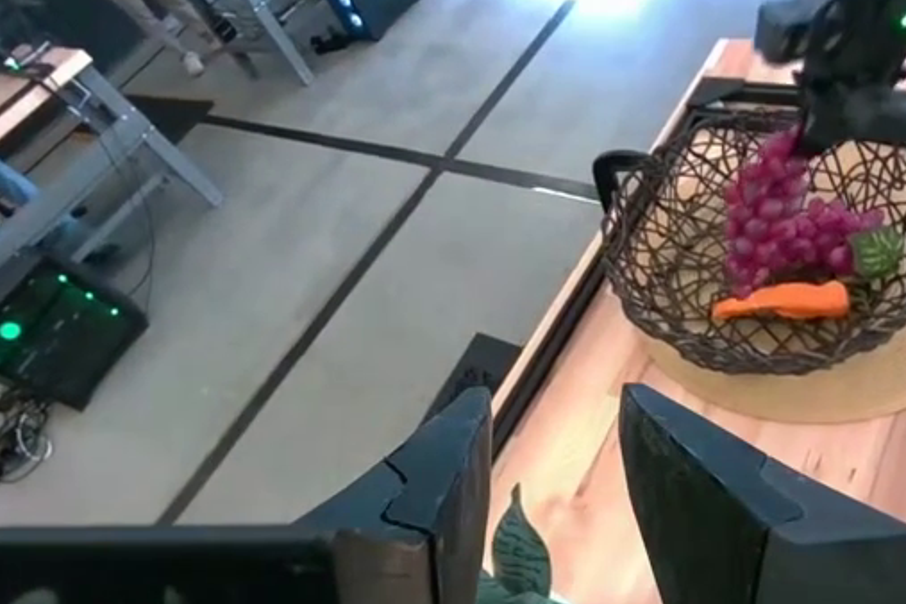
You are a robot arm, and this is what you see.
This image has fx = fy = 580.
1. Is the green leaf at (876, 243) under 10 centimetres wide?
yes
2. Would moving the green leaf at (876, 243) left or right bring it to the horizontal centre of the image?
left
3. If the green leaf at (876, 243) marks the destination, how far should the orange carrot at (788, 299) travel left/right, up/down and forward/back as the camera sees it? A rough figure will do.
7 centimetres right, 5 centimetres up, 2 centimetres back
